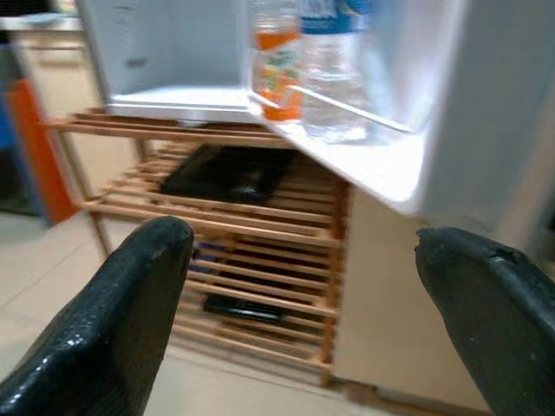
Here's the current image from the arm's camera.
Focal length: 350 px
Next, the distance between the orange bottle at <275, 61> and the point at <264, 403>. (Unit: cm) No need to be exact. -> 76 centimetres
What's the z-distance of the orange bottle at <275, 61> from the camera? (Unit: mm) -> 364 millimetres
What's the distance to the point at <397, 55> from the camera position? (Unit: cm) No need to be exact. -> 28 centimetres
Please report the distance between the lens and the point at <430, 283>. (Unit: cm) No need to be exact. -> 9 centimetres
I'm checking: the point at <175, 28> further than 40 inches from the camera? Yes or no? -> no
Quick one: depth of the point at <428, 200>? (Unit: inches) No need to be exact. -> 9 inches
